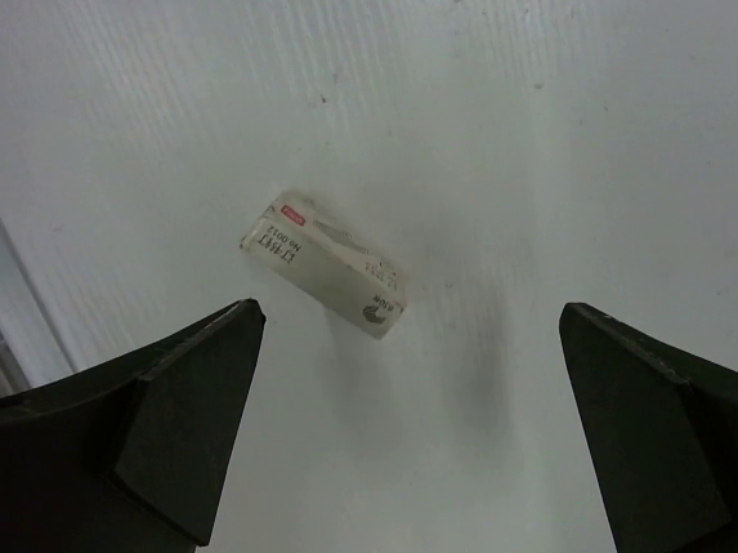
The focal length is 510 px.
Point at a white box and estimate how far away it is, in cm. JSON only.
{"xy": [304, 244], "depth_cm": 15.5}
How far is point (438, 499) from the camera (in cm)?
21.8
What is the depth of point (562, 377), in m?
0.204
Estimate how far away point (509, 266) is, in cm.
19.0
